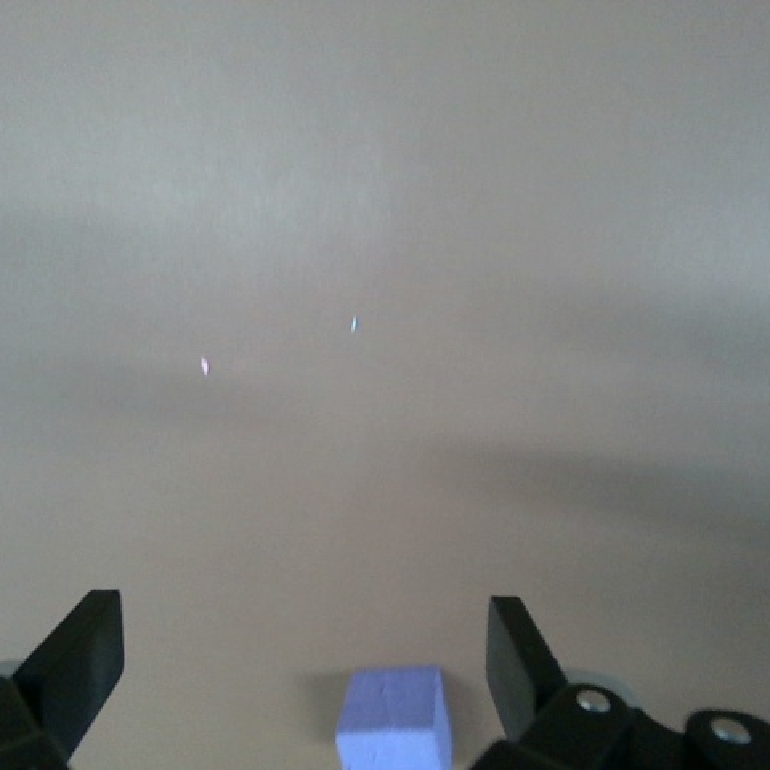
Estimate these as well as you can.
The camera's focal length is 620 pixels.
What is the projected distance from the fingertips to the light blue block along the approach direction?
191 mm.

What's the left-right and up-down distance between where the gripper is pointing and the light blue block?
Right: 40 mm, down: 154 mm.

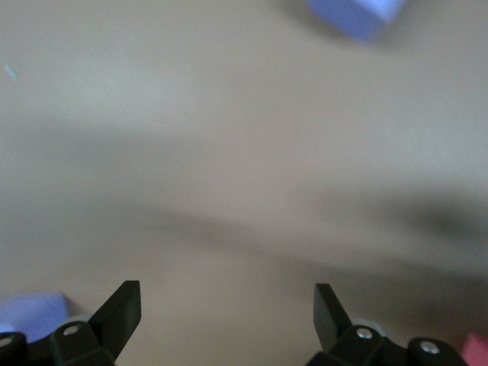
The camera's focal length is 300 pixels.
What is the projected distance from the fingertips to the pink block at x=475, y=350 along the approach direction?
105 mm.

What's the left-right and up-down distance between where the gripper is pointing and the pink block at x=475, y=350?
Right: 226 mm, down: 102 mm.

